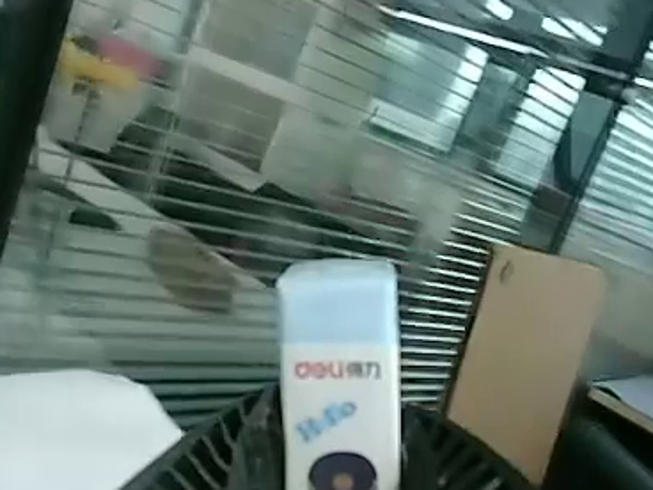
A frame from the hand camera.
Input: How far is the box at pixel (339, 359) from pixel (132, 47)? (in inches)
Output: Around 25.6 inches.
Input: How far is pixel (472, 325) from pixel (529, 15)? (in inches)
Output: Around 16.0 inches.
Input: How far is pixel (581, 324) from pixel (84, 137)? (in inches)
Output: Around 35.3 inches.
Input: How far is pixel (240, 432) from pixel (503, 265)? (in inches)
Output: Around 39.0 inches.
